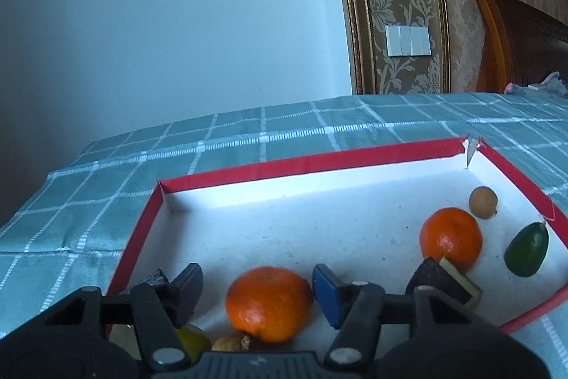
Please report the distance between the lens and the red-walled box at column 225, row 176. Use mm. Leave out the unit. 269
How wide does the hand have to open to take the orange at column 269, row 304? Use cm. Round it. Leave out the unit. 4
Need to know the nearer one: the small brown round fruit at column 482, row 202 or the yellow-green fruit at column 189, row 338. yellow-green fruit
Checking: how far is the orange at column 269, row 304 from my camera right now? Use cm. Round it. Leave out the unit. 14
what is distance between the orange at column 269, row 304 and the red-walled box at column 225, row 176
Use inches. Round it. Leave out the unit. 6
